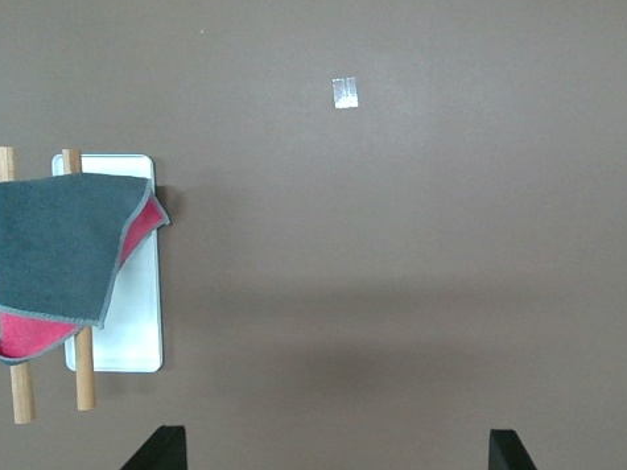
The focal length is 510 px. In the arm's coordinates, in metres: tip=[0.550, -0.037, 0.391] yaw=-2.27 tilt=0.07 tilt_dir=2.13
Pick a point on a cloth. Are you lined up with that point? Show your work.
Cloth: at (49, 250)
Going straight down, the gripper lands at: (370, 245)
Error right in the picture ≈ -0.272 m
Error up in the picture ≈ 0.022 m
Picture right, in the arm's axes = (cos(yaw), sin(yaw)) = (cos(-2.27), sin(-2.27)) = (-0.644, -0.765)
Picture up, in the arm's axes = (-sin(yaw), cos(yaw)) = (0.765, -0.644)
Move = error right × picture right + error up × picture up = -0.272 × (-0.644, -0.765) + 0.022 × (0.765, -0.644) = (0.192, 0.194) m
New position = tip + move = (0.550, -0.037) + (0.192, 0.194) = (0.742, 0.157) m
Distance to move = √(0.192² + 0.194²) = 0.273 m
Lined up (within 0.02 m)? 0.273 ≥ 0.02, so no
